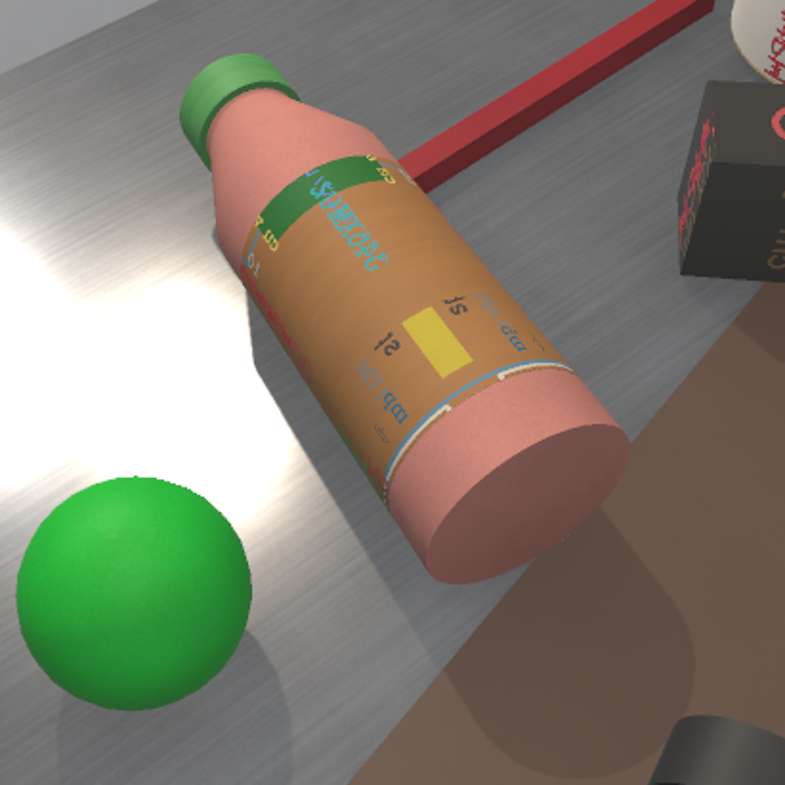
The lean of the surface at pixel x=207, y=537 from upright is 42 deg.
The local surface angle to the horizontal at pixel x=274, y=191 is 32 deg.
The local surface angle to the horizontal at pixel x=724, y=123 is 0 deg.
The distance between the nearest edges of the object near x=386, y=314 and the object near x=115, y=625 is 2.9 centimeters.
